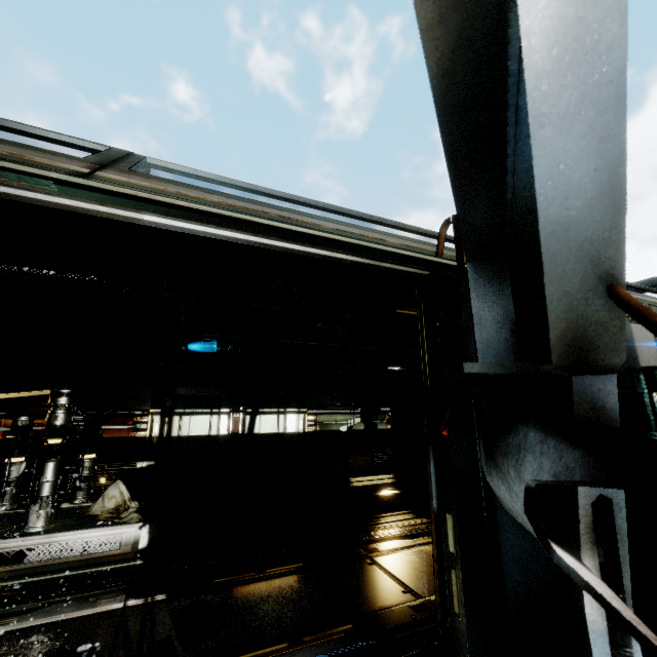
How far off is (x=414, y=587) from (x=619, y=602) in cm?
509

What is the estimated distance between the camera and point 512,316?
1.50 m

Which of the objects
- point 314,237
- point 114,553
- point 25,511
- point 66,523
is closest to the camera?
point 314,237

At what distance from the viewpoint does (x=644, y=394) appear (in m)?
0.73

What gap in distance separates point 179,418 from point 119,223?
5.63 m

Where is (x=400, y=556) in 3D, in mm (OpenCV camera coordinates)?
(1238, 3908, 5621)

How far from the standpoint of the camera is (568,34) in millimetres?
526

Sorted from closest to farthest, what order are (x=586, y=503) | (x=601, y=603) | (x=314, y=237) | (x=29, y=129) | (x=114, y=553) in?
(x=601, y=603) → (x=586, y=503) → (x=314, y=237) → (x=29, y=129) → (x=114, y=553)

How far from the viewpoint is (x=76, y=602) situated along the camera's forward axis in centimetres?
425

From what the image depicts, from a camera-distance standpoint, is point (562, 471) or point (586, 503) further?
point (586, 503)

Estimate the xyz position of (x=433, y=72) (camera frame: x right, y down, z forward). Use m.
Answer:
(0.23, -0.56, 0.72)

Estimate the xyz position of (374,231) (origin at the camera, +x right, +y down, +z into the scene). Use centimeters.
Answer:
(30, -63, 214)

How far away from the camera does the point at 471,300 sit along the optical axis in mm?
1597

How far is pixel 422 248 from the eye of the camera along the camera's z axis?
6.85 ft

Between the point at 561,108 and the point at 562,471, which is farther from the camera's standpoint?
the point at 562,471

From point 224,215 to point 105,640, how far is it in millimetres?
4954

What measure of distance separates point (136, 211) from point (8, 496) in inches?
244

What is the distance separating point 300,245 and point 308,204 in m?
0.70

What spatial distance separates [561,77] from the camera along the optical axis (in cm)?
55

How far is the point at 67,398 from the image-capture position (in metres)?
6.25

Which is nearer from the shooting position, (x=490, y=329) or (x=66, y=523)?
(x=490, y=329)

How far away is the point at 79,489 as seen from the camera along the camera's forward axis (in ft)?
19.6

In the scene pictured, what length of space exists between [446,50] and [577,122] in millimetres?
308
